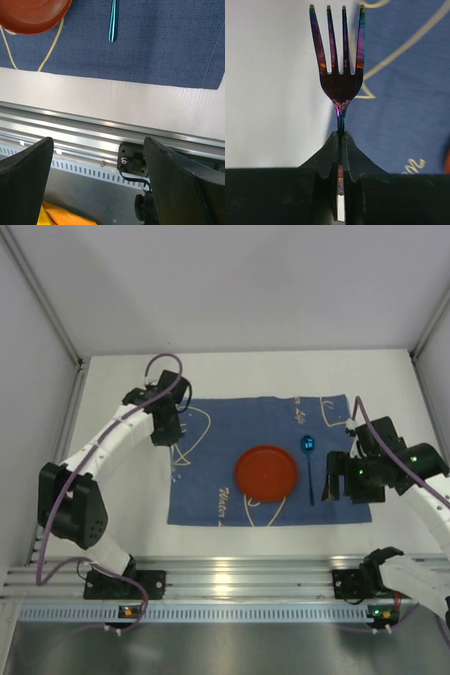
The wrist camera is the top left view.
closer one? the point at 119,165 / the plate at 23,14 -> That's the plate at 23,14.
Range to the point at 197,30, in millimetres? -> Close to 226 mm.
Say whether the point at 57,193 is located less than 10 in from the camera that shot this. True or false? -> false
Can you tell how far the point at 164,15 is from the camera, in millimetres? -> Looks like 227 mm.
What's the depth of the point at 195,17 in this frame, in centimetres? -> The depth is 22.0 cm.
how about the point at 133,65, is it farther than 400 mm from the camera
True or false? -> false
